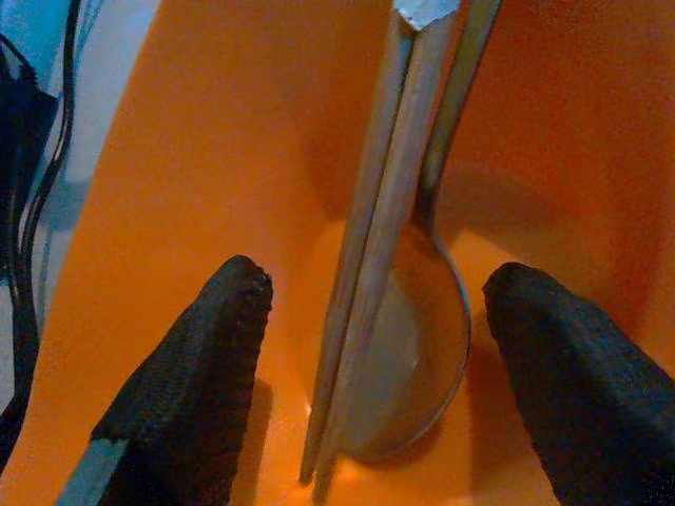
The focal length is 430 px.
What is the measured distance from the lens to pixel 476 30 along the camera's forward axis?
0.081 metres

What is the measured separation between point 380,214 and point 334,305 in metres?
0.022

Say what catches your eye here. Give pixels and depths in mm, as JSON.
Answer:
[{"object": "metal spoon", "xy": [421, 347], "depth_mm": 116}]

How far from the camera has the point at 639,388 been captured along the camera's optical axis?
0.060 m

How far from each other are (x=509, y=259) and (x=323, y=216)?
64 millimetres

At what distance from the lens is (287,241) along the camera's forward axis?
14.7 centimetres

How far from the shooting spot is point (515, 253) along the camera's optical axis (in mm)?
120

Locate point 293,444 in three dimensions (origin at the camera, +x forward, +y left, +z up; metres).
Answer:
(0.131, 0.015, -0.058)

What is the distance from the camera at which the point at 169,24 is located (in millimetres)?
110

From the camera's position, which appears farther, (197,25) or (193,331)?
(197,25)

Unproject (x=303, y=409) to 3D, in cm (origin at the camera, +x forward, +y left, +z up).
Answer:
(13.6, 1.2, -4.9)

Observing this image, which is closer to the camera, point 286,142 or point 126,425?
point 126,425

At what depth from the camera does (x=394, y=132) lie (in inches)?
2.84

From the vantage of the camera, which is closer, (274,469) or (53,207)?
(274,469)

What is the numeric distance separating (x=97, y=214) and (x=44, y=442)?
2.28 inches

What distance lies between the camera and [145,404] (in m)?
0.061

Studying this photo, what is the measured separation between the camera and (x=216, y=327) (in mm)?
73
